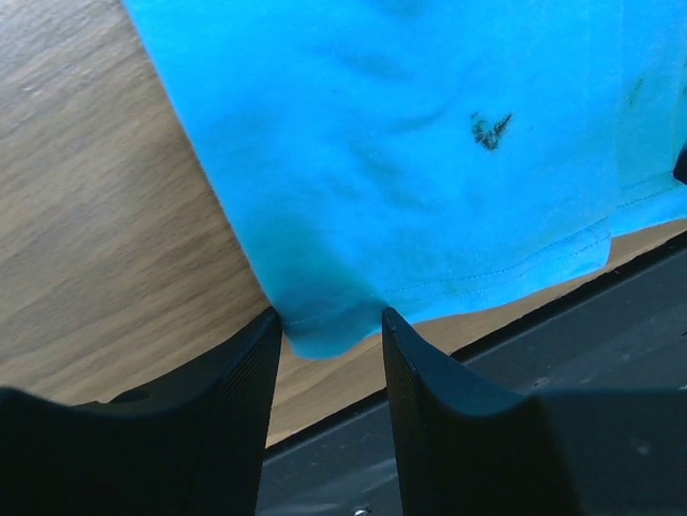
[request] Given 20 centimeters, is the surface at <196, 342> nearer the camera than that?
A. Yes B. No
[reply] A.
